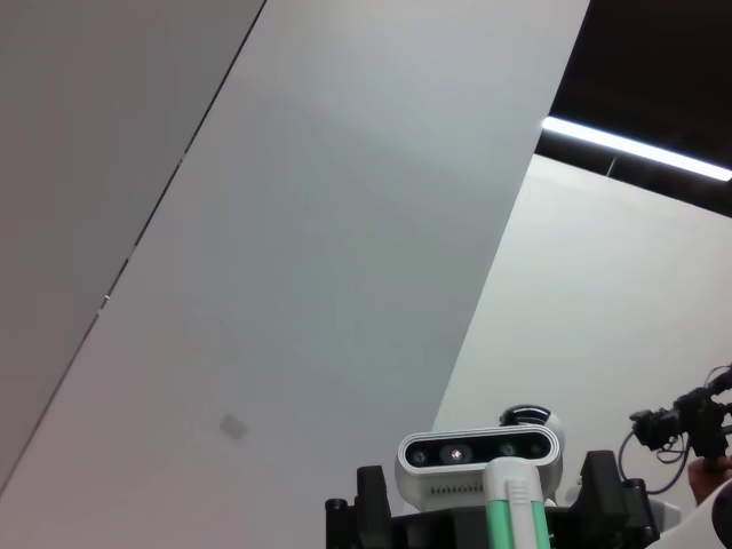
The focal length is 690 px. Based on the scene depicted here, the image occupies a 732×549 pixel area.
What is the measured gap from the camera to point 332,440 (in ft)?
2.47

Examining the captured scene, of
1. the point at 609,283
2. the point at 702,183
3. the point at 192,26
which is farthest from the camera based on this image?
the point at 702,183

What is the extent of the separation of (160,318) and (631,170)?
3.33 meters

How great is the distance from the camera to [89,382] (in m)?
0.77

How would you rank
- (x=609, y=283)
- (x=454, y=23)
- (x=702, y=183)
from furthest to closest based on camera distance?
(x=702, y=183) > (x=609, y=283) > (x=454, y=23)

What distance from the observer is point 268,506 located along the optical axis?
734 millimetres

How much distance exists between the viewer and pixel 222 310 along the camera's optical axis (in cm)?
79.2

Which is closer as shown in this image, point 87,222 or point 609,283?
point 87,222

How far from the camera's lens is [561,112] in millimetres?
3764

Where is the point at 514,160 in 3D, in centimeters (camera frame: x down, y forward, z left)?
(-14.1, 83.9, -18.7)

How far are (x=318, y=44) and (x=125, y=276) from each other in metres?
0.38

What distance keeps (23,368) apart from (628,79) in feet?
10.58

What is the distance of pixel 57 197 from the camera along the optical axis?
0.65m

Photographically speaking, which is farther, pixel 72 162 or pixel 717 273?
pixel 717 273

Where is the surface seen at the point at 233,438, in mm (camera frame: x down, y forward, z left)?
(174, 753, 134)

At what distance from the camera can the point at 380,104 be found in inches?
34.00

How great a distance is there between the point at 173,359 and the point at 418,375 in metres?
0.27

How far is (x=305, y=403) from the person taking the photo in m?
0.76

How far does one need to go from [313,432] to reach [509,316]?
2.46 m

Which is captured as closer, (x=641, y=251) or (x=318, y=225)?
(x=318, y=225)

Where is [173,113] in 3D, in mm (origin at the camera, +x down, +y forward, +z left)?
(-185, 791, 209)

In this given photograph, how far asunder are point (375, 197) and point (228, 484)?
36.4cm

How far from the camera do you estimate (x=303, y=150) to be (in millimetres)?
847
